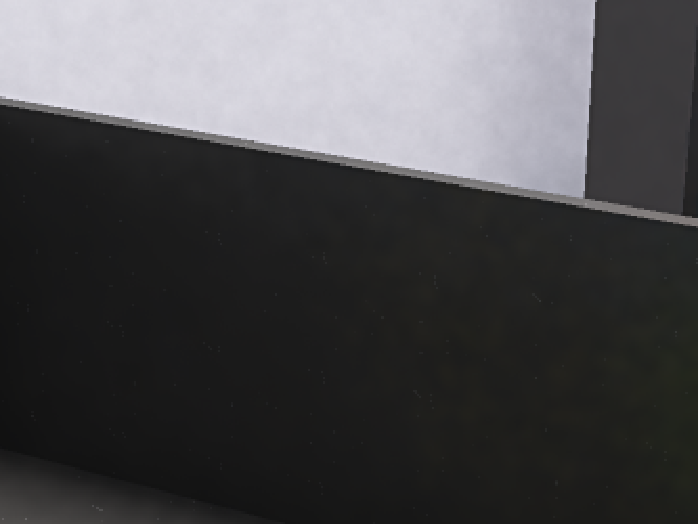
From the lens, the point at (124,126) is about eighty-three centimetres away.
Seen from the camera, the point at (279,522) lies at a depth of eighty-four centimetres.
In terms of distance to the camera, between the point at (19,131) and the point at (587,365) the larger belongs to the point at (19,131).
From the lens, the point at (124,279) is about eighty-five centimetres away.
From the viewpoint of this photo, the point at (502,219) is seventy-four centimetres away.
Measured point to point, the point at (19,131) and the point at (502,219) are twenty-four centimetres apart.
